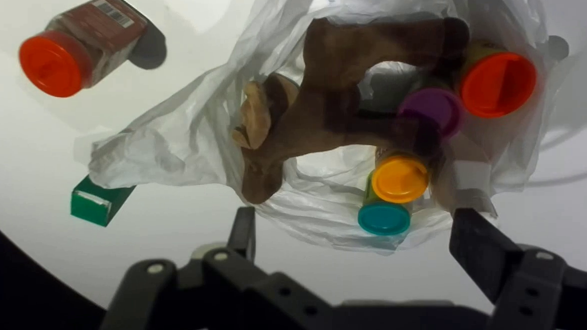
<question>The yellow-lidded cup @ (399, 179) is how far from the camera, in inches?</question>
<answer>around 13.5 inches</answer>
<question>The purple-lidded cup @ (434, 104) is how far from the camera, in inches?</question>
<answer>around 11.8 inches</answer>
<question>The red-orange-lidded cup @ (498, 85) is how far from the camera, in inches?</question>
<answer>around 11.3 inches</answer>
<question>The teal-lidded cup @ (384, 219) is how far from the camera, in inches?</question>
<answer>around 14.5 inches</answer>
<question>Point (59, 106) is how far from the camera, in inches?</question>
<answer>around 15.8 inches</answer>
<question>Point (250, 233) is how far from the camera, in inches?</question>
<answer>around 5.2 inches</answer>
